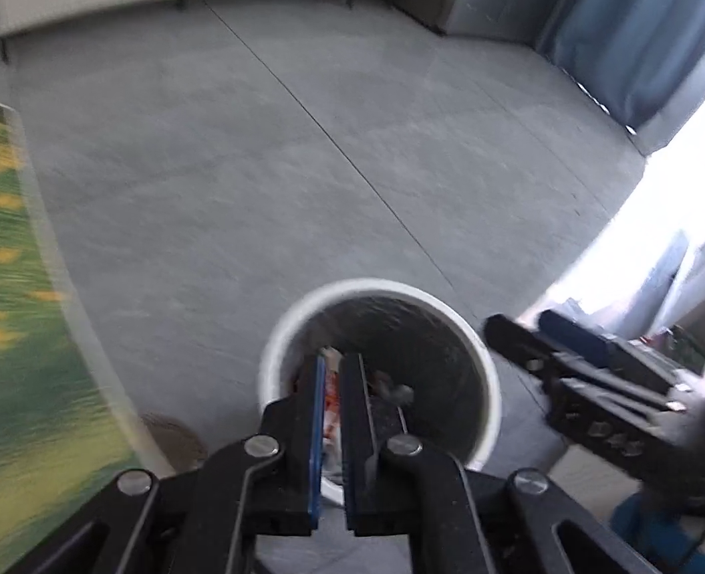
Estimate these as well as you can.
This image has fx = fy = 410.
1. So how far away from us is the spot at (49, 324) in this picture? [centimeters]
About 14.4 cm.
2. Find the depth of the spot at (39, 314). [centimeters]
I'd say 14.5 cm.
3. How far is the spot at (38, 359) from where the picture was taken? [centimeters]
Around 13.5 cm.
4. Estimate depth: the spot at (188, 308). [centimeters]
65.1 cm.
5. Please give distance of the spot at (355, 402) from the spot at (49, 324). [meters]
0.140 m or so.
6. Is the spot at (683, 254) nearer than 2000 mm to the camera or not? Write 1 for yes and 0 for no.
1
